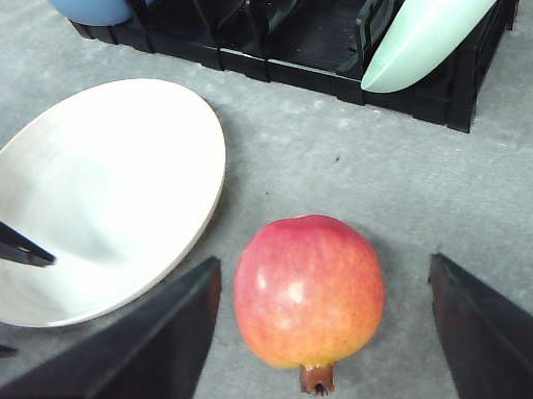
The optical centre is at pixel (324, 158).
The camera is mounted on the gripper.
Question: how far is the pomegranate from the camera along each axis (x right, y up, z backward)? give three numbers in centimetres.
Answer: (-0.7, -6.0, -21.5)

